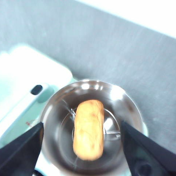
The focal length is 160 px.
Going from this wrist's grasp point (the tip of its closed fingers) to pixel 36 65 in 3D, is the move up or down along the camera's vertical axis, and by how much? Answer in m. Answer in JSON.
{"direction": "up", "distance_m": 0.078}

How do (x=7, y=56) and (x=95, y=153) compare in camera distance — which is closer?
(x=95, y=153)

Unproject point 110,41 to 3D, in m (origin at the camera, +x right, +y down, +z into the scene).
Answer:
(0.069, -0.146, 0.522)

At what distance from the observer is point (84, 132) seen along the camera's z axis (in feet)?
0.79

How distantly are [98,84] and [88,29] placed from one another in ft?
1.11

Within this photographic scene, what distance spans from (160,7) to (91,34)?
21.9cm

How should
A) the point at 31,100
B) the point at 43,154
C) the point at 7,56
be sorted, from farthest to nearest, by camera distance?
the point at 7,56, the point at 31,100, the point at 43,154

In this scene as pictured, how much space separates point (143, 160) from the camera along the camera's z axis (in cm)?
8.5

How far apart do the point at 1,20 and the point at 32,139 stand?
24.26 inches

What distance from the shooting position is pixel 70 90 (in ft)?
0.88

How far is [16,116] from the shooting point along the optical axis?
0.26m

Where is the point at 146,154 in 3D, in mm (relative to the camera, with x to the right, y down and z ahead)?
(28, 32, 82)

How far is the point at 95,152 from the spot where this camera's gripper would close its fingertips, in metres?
0.14

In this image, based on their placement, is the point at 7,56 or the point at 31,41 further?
the point at 31,41

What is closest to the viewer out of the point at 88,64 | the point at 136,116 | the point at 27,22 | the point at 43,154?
the point at 43,154

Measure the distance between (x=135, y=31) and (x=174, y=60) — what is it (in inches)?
5.99

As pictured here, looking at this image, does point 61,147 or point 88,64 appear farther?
point 88,64

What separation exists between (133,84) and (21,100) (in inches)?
11.35

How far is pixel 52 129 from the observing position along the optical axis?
273mm

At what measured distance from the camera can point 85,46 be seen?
517 millimetres

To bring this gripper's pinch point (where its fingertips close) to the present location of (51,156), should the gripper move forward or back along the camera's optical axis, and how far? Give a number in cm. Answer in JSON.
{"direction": "forward", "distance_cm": 11.1}

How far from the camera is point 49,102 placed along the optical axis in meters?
0.26

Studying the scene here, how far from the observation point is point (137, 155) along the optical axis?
9.2 cm

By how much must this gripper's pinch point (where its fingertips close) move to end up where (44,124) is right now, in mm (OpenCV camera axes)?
(-64, 27, 131)

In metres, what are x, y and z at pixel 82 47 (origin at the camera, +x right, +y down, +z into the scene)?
(-0.017, -0.128, 0.514)

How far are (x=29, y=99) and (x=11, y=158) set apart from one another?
0.677 ft

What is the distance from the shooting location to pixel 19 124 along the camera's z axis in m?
0.28
